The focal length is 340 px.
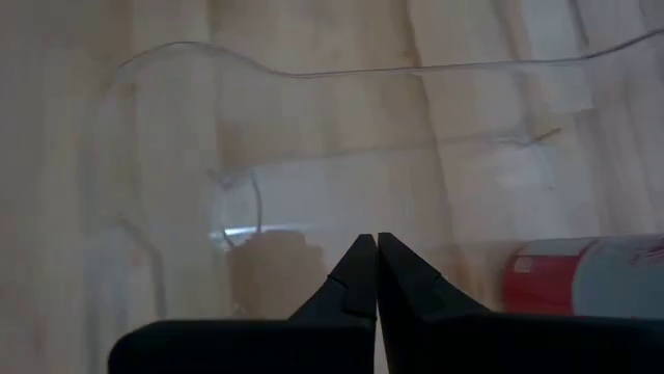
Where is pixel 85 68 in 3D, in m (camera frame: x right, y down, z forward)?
(-0.146, -0.071, 0.196)

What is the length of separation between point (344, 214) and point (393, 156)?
0.165 feet

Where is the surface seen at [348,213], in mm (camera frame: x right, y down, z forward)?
(9, 15, 207)

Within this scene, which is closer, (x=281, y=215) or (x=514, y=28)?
(x=281, y=215)

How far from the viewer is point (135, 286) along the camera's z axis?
0.180 metres

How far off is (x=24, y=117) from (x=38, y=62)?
0.034 metres

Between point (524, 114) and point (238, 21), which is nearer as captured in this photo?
point (238, 21)

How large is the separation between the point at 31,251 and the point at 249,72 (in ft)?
0.507

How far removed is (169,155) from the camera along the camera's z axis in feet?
0.640

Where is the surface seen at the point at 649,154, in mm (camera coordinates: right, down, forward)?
(241, -27, 254)

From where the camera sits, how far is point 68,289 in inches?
6.86

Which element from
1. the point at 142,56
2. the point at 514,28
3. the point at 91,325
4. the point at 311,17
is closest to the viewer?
the point at 91,325

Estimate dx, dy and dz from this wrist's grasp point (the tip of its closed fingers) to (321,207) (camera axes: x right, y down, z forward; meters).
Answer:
(-0.018, -0.008, 0.096)

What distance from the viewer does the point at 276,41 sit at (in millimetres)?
219

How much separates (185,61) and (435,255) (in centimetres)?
19.7

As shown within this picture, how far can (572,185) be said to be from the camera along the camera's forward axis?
23.8 cm

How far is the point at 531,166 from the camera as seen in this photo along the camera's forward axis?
235mm

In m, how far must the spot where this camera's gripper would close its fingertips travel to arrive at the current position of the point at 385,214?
0.104

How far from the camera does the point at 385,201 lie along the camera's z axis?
0.212m

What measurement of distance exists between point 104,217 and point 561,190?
0.292 meters

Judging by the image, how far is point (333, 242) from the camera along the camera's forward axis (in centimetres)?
20.2

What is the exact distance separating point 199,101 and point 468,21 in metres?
0.200

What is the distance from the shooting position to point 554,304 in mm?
166

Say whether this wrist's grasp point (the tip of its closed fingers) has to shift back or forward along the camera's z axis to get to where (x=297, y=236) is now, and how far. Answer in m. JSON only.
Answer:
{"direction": "forward", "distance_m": 0.090}

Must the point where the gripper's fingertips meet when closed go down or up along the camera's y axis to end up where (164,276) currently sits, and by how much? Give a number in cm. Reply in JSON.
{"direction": "down", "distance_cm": 2.9}

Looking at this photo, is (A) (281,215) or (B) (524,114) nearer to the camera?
(A) (281,215)

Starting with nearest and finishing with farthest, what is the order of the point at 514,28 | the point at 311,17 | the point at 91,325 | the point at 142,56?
the point at 91,325, the point at 142,56, the point at 311,17, the point at 514,28
